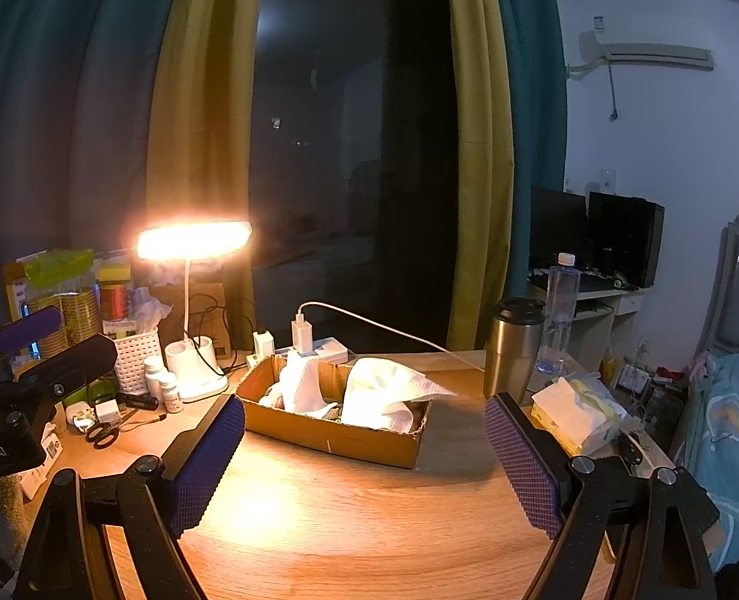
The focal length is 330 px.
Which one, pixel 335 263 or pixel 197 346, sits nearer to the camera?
pixel 197 346

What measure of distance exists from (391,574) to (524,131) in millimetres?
1243

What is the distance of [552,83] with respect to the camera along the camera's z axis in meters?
1.202

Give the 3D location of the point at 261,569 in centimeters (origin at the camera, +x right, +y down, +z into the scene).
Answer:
(-10.5, 26.3, 23.0)

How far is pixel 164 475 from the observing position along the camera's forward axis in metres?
0.067

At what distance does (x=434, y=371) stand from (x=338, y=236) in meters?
0.587

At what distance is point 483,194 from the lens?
96.6 centimetres

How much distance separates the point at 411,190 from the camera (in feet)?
3.597

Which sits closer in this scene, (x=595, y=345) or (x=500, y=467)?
(x=500, y=467)

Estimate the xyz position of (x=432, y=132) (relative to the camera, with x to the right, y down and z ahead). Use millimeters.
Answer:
(231, -614, 1090)

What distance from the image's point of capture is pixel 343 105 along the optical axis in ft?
3.190

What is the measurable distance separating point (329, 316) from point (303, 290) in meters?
0.115

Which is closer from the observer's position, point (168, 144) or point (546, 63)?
point (168, 144)

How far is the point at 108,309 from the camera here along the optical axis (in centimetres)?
42.6

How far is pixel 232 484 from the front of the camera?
336 mm

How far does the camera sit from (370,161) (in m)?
1.040

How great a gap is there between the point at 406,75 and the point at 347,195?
1.778ft

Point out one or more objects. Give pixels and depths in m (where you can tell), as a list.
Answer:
- steel tumbler [514,347]: 0.450 m
- round wooden table [359,543]: 0.273 m
- lit desk lamp [192,240]: 0.370 m
- bed [734,436]
- low cardboard box [337,436]: 0.380 m
